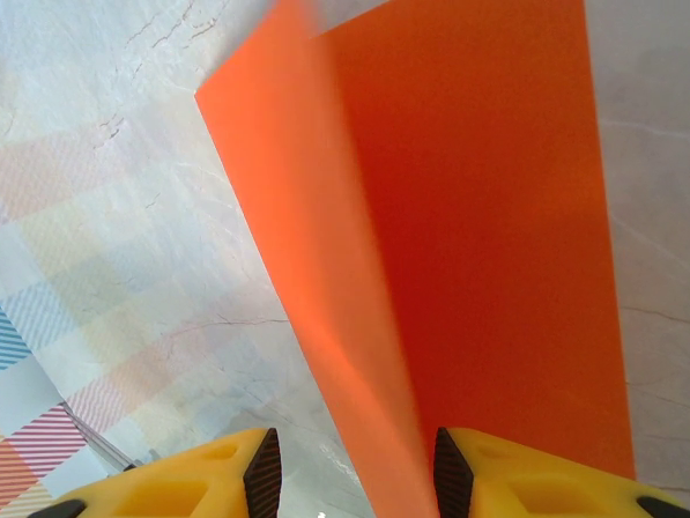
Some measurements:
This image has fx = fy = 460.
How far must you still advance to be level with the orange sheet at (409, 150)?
2.1 cm from the fingertips.

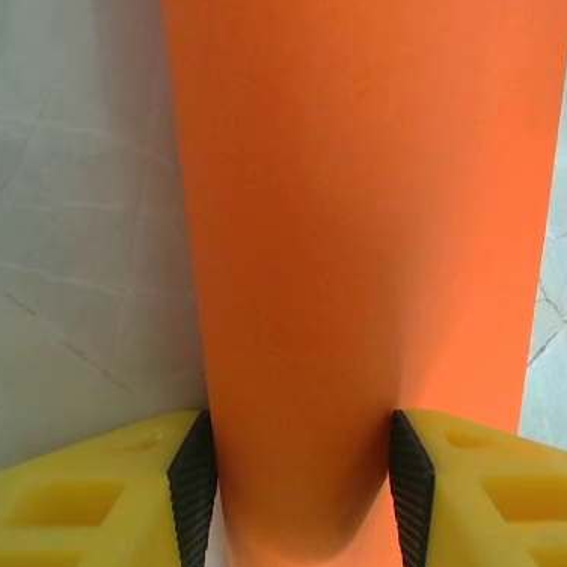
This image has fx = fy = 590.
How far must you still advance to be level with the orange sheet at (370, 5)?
0.9 cm from the fingertips.

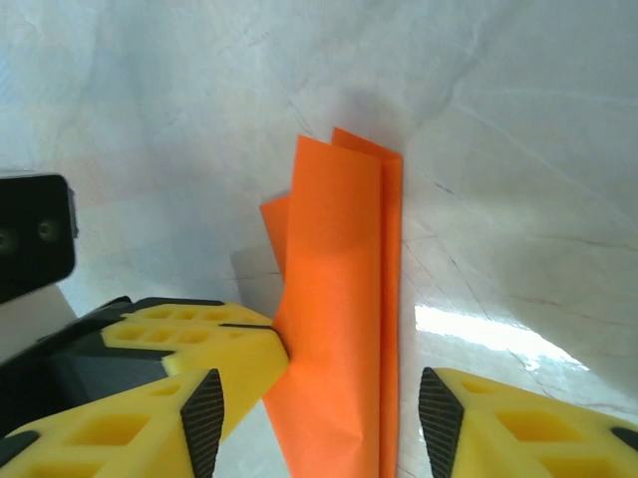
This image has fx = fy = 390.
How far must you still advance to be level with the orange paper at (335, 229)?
3.5 cm from the fingertips.

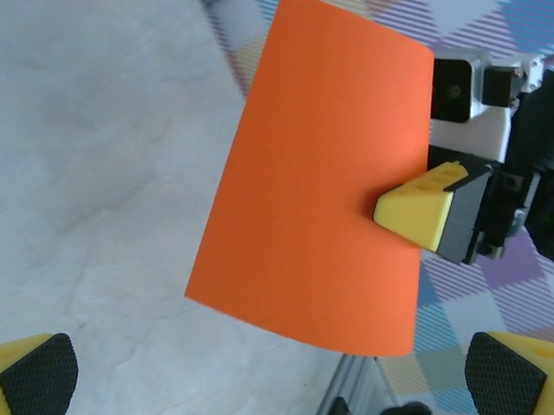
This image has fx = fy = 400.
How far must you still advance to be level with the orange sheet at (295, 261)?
11.0 cm from the fingertips.

